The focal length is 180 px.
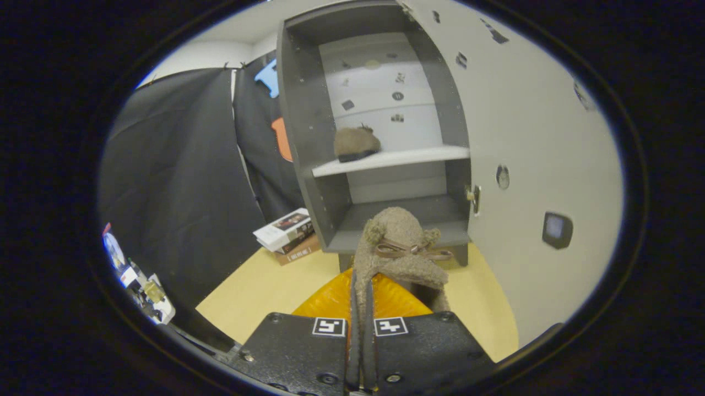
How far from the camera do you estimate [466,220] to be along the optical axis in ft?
1.287

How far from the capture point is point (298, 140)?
330mm

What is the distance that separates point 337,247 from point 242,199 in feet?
2.522

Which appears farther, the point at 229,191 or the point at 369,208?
the point at 229,191

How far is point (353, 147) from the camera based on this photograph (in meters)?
0.361

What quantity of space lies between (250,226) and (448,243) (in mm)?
997

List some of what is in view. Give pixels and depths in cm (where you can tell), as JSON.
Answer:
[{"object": "grey shoe cabinet", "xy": [308, 137], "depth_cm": 37.2}, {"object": "matching shoe", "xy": [356, 144], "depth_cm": 36.1}, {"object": "pale worktop", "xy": [265, 285], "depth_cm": 44.8}, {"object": "orange cushion", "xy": [341, 300], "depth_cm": 9.3}, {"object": "fuzzy brown shoe", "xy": [399, 248]}]

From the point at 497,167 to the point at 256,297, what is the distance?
2.189 ft

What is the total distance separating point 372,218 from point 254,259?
54.2cm

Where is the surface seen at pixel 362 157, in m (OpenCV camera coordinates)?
(0.011, -0.108, 0.377)

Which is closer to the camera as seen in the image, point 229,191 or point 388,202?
point 388,202

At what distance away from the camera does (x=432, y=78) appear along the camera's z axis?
36.8 centimetres

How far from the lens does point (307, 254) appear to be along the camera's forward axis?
0.622m

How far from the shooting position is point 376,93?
0.488 metres

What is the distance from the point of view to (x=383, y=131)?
1.768 feet

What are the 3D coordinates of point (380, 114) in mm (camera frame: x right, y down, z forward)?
(74, -325, 517)

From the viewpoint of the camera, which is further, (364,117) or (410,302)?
(364,117)

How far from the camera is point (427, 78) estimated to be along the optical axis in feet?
1.374
